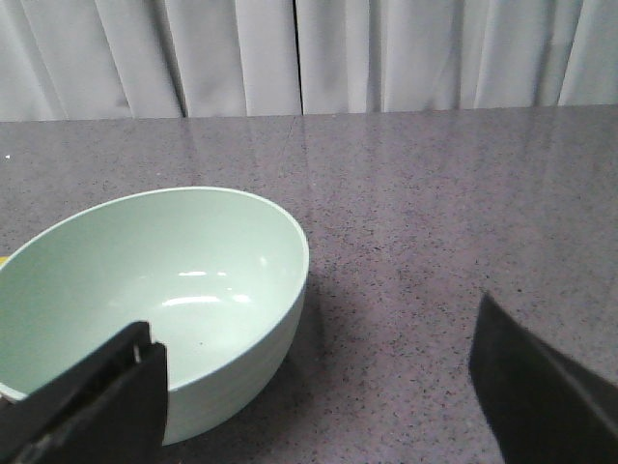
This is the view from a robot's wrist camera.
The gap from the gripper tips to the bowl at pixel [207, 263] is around 29 centimetres.
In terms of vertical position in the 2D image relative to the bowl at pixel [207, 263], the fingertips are further down.
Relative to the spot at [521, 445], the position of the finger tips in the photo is higher.
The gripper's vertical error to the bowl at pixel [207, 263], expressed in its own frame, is 10 centimetres down.
